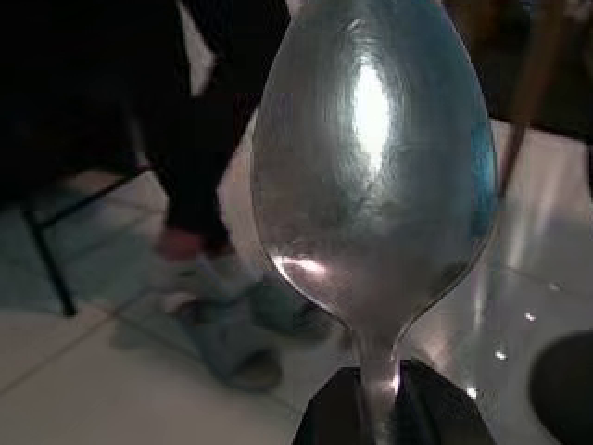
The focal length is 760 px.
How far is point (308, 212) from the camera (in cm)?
11.9
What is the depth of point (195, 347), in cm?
129.4
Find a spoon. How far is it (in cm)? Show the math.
Location: (371, 162)
Endpoints: (275, 267), (467, 267)
Size in the image = 467 − 275 = 192 px
Physical size ≈ 3.1 cm
Distance = focal length × physical size / size in the image = 760 × 3.1 / 192 = 12.3 cm
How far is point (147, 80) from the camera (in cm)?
112.3
